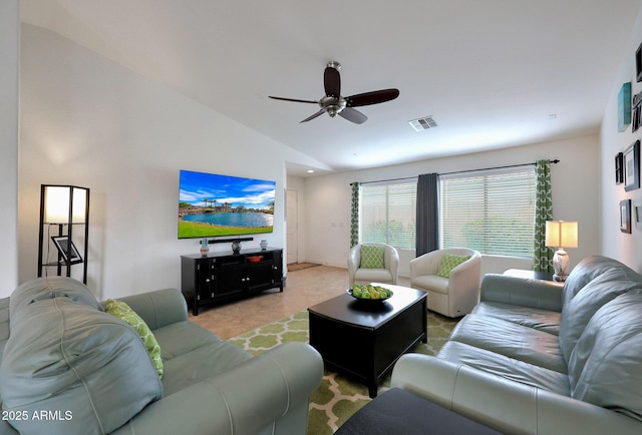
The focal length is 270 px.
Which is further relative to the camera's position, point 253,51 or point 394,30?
point 253,51

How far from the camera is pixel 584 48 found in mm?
2191

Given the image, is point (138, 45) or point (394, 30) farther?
point (138, 45)

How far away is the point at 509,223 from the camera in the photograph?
4410 mm

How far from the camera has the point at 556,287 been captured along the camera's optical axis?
222 cm

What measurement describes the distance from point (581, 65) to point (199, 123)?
437 centimetres

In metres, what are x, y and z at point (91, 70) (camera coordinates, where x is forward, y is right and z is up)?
(3.05, -2.60, 1.67)

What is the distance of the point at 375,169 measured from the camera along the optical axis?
606 centimetres

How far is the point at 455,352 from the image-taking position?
1.52 meters

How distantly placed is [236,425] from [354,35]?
2.71 metres

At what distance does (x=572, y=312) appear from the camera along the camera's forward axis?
146 centimetres

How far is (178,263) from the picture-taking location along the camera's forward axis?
12.3 feet

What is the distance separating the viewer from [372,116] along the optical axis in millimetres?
3654

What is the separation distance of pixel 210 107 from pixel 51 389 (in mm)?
4068

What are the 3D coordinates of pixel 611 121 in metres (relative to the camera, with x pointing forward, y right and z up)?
(2.69, 2.90, 0.96)

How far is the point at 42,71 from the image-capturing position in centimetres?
276

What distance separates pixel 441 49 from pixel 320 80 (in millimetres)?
1236

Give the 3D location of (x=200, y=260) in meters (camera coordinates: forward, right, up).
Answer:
(3.49, -1.57, -0.55)

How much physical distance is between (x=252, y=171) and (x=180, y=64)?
6.07 ft

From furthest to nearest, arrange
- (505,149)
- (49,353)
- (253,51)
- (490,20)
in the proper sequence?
(505,149), (253,51), (490,20), (49,353)

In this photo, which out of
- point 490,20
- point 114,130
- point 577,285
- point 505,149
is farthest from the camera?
point 505,149

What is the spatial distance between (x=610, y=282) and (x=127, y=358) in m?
2.09

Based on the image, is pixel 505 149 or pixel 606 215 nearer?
pixel 606 215
